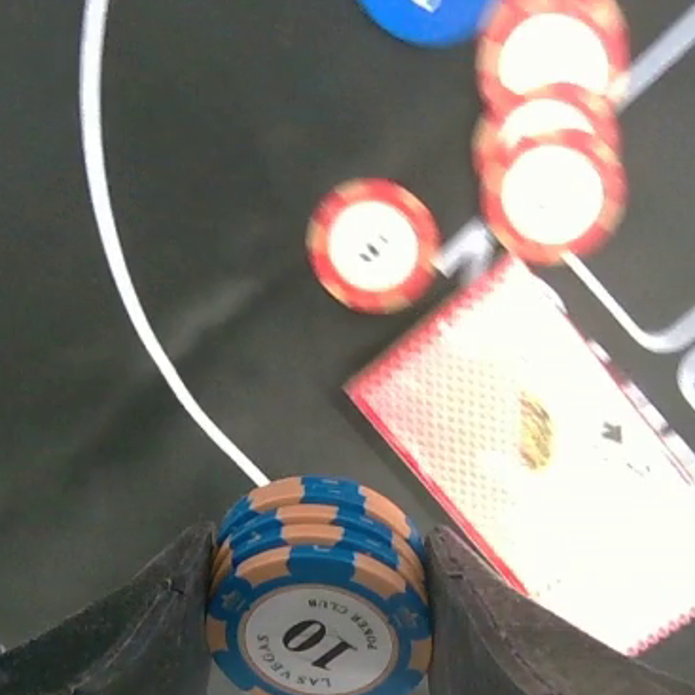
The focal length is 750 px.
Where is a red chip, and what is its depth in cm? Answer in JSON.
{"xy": [372, 235], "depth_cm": 23.4}
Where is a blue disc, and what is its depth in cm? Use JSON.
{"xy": [430, 14], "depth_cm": 21.4}
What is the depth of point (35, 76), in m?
0.23
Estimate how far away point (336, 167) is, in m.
0.23
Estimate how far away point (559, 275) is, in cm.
23.3
